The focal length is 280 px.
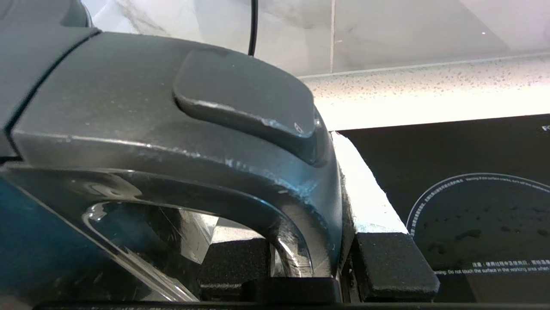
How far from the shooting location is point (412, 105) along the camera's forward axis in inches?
15.72

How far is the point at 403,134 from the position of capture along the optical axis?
0.362 meters

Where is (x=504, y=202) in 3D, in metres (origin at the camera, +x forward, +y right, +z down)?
(0.295, 0.242, 0.047)

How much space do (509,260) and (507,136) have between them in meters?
0.163

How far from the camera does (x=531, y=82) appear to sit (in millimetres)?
397

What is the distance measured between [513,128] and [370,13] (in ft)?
0.759

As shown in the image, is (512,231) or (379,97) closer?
(512,231)

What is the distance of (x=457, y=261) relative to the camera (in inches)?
10.43

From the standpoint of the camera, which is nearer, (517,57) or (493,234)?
(493,234)

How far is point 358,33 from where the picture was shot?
343 mm

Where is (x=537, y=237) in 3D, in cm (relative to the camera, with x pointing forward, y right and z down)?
(26.9, 25.3, 7.7)

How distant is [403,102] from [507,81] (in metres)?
0.148

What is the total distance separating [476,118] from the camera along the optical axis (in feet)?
1.218

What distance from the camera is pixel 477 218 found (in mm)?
289

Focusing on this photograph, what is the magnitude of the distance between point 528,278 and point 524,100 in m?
0.255

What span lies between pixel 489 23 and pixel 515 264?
0.924ft

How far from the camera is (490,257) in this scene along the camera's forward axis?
263 mm

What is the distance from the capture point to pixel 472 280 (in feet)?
0.833

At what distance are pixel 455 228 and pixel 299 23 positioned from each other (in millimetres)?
284

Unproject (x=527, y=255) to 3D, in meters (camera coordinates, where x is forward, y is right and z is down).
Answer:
(0.261, 0.237, 0.092)
